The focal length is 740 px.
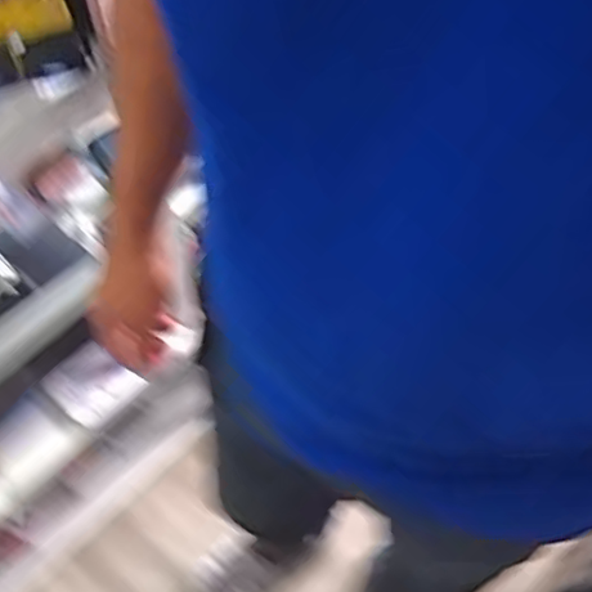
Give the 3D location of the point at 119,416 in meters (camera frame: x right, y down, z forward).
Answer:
(-0.270, 0.184, 1.088)

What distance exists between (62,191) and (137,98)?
0.51 m

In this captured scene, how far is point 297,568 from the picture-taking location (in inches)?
49.12

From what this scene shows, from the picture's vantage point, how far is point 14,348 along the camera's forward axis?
873mm

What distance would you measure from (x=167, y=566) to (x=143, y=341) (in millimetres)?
770

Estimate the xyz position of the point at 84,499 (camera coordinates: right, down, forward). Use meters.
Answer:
(-0.374, 0.360, 1.251)

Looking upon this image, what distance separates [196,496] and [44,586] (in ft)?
0.98

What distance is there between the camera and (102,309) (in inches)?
24.15

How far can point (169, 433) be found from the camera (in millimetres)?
1334

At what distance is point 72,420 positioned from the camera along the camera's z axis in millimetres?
1052

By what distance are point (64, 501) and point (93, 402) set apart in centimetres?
27.7

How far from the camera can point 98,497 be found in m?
1.26

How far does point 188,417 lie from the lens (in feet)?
4.44

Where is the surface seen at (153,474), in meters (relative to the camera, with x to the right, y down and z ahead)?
(-0.261, 0.327, 1.308)

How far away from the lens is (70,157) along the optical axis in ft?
3.19

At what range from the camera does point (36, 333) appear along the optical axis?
0.89 m
